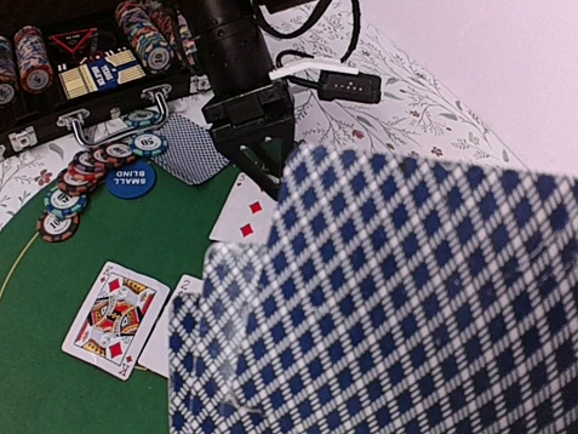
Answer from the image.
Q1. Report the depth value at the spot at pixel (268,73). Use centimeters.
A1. Around 31.8 cm

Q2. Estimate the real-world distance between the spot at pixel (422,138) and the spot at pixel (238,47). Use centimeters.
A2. Around 29.5 cm

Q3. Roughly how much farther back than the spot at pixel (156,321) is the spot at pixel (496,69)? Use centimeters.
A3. Around 21.5 cm

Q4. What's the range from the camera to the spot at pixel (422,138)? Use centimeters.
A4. Around 50.6 cm

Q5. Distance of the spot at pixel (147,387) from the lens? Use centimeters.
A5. Around 27.1 cm

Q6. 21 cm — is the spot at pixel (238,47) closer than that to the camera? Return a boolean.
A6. False

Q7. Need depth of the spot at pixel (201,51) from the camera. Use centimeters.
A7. Around 30.8 cm

